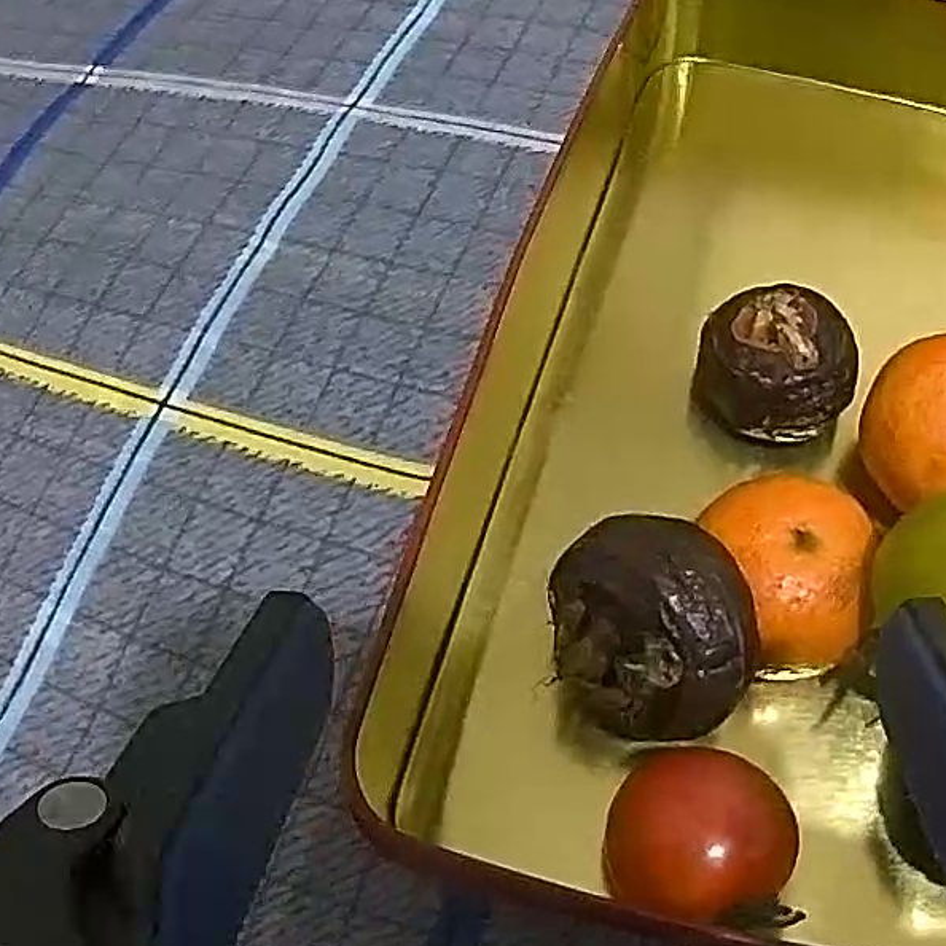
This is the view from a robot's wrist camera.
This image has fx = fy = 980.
the dark brown wrinkled fruit seen at (653, 613) aperture needed:
3.2 centimeters.
the small orange fruit seen at (803, 535)-the glossy red tomato seen at (696, 830) closer to camera:
The glossy red tomato.
